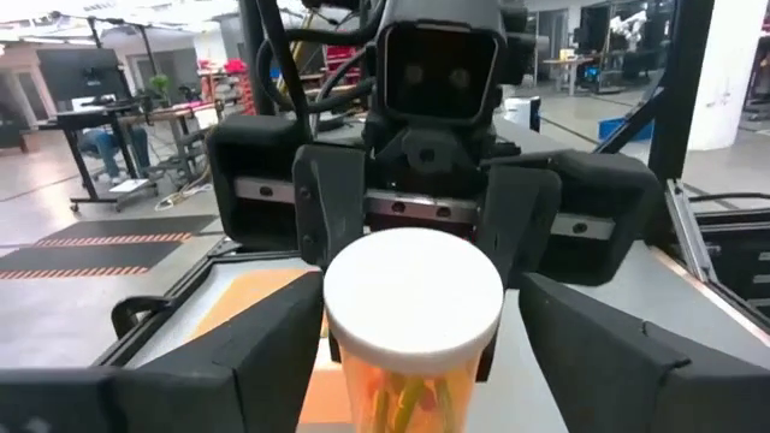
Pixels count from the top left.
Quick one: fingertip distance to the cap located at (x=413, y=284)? I estimate 13 millimetres.
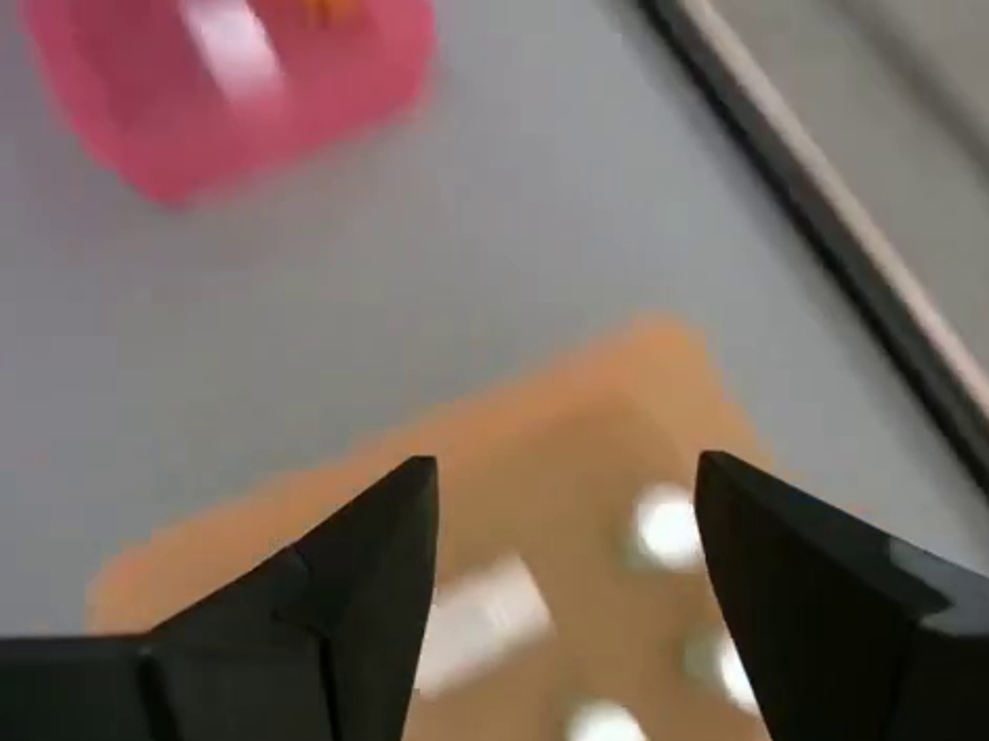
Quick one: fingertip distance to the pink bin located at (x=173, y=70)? I estimate 399 millimetres.
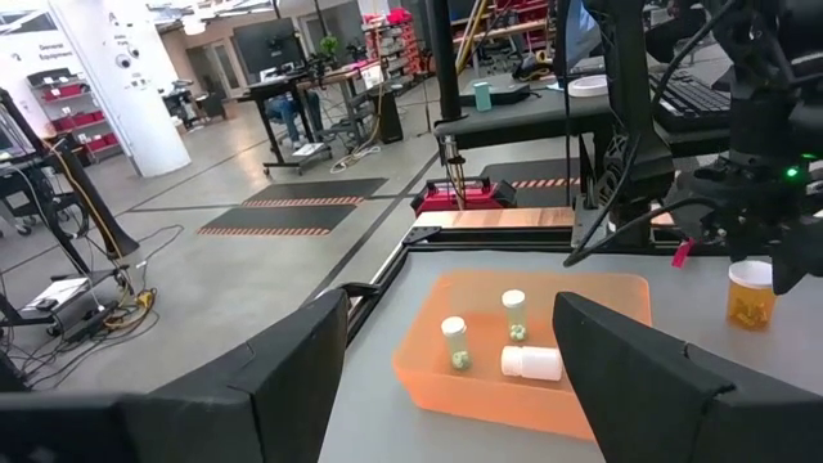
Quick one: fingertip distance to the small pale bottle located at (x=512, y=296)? I estimate 403 millimetres.
